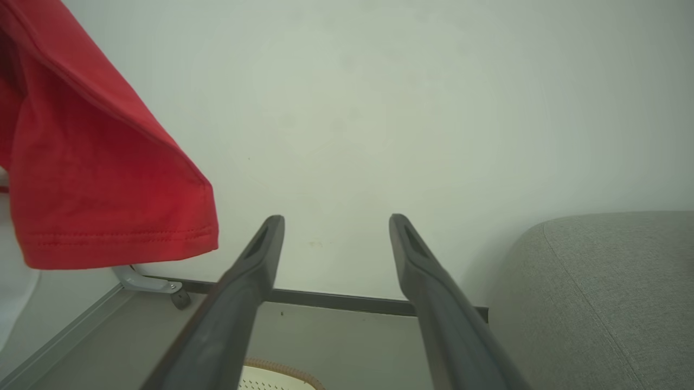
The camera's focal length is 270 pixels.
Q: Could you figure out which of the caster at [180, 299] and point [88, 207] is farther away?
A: The caster at [180, 299], I'd say.
